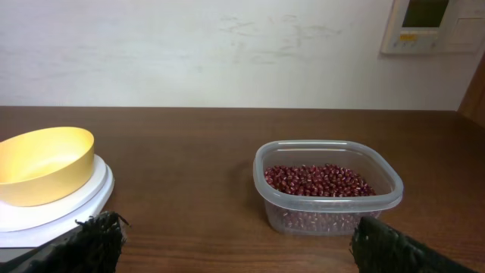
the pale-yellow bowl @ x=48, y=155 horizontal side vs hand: Left.
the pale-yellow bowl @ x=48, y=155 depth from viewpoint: 34.1 cm.
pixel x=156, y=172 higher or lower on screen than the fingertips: Higher.
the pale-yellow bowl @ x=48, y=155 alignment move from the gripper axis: 27.1 cm to the left, then 9.4 cm down.
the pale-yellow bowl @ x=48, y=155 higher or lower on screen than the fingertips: Higher.
